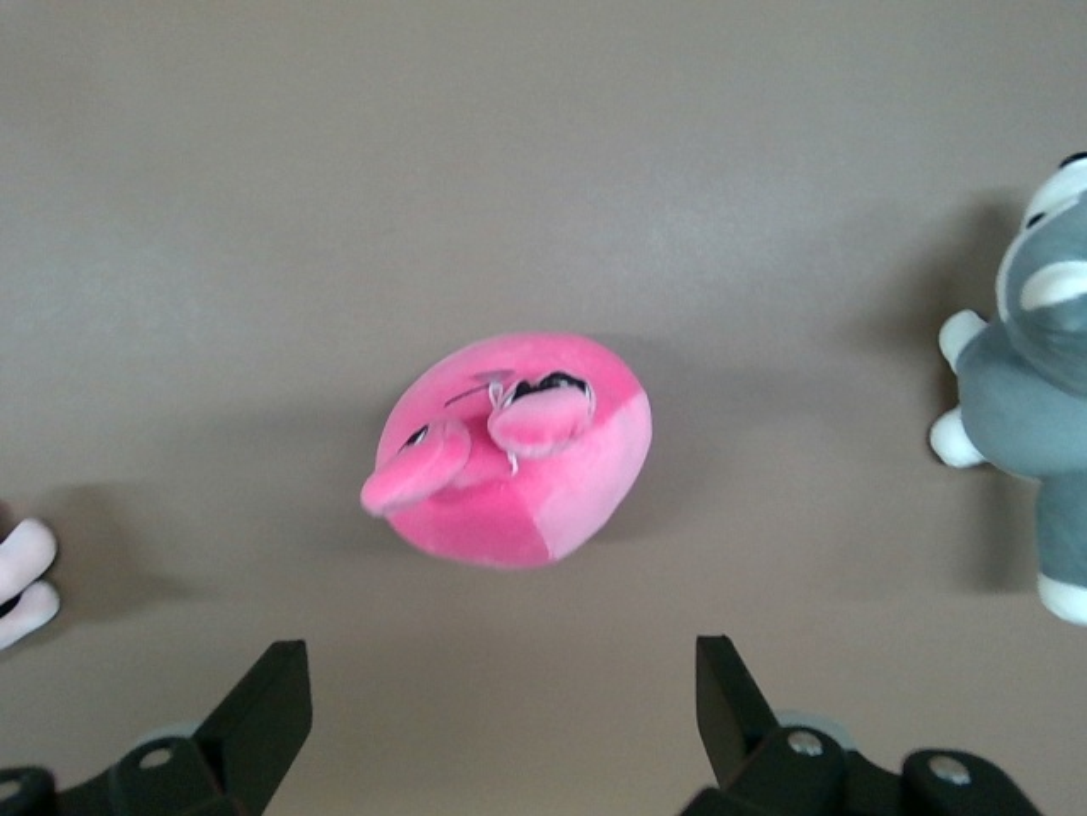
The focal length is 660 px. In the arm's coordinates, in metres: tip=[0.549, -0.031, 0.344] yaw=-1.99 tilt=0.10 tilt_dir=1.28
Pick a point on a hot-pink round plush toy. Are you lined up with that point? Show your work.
Hot-pink round plush toy: at (510, 449)
Spot straight below the gripper: (559, 472)
Gap right in the image ≈ -0.021 m
Gap up in the image ≈ 0.020 m
Image right, in the arm's axes = (cos(yaw), sin(yaw)) = (cos(-1.99), sin(-1.99)) = (-0.407, -0.913)
Image up, in the arm's axes = (-sin(yaw), cos(yaw)) = (0.913, -0.407)
Move = gap right · image right + gap up · image up = -0.021 · (-0.407, -0.913) + 0.020 · (0.913, -0.407) = (0.027, 0.011) m
Goal = tip + move = (0.549, -0.031) + (0.027, 0.011) = (0.576, -0.020) m
Length of the move = √(0.027² + 0.011²) = 0.029 m
Lined up (within 0.02 m)? 0.029 ≥ 0.02, so no
